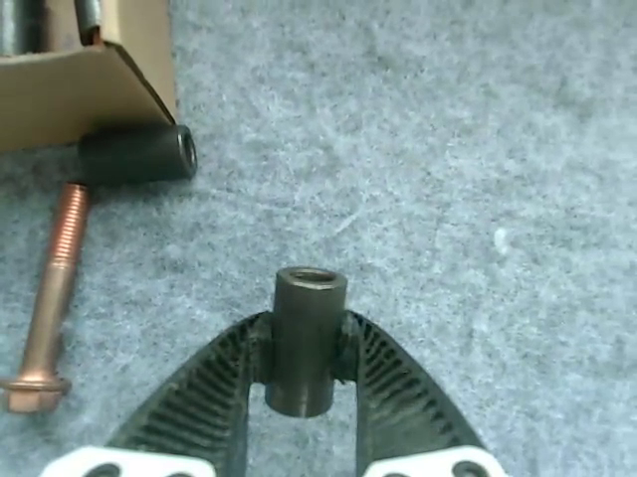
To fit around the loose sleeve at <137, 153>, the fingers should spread 2.0 cm.
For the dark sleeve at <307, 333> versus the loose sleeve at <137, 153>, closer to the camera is the dark sleeve.
